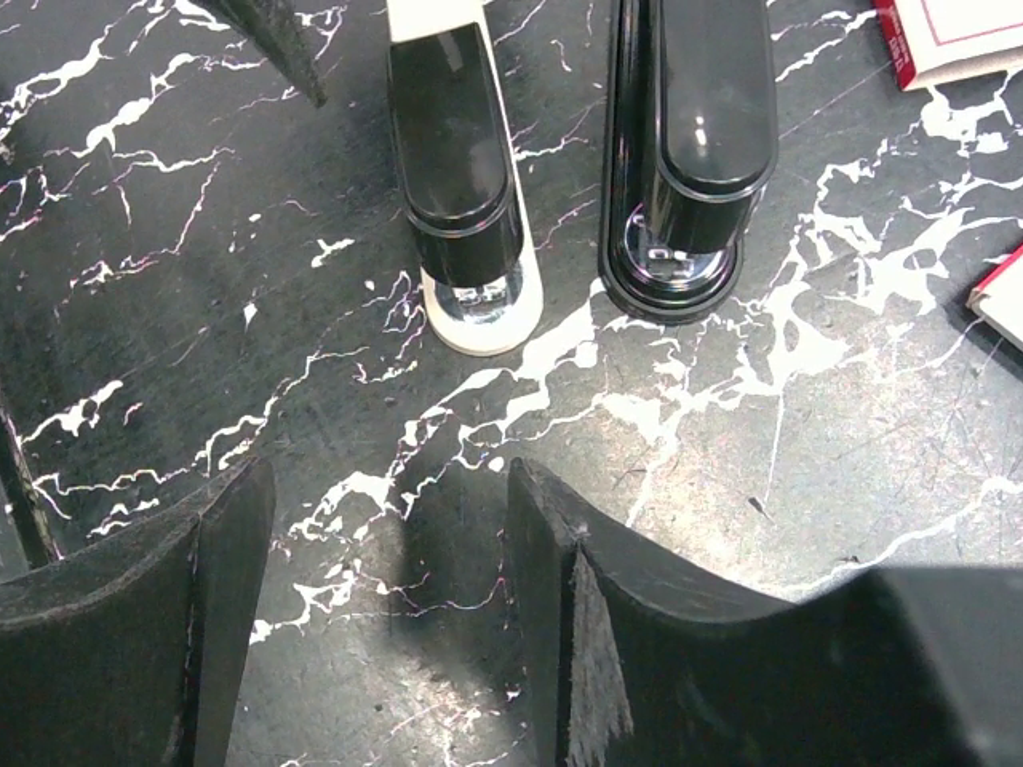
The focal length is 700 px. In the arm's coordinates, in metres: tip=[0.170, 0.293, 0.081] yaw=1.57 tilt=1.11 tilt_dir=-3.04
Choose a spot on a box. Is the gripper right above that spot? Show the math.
Box: at (956, 39)
Where the gripper would land: (439, 496)
Offset right in the image ≈ 0.157 m
Offset up in the image ≈ 0.126 m
Image right, in the arm's axes = (cos(yaw), sin(yaw)) = (cos(1.57), sin(1.57)) = (0.001, 1.000)
Image up, in the arm's axes = (-sin(yaw), cos(yaw)) = (-1.000, 0.001)
Move = offset right × image right + offset up × image up = 0.157 × (0.001, 1.000) + 0.126 × (-1.000, 0.001) = (-0.126, 0.157) m
New position = tip + move = (0.170, 0.293) + (-0.126, 0.157) = (0.044, 0.450) m
Distance to move = √((-0.126)² + 0.157²) = 0.201 m
Lined up (within 0.02 m)? 0.201 ≥ 0.02, so no
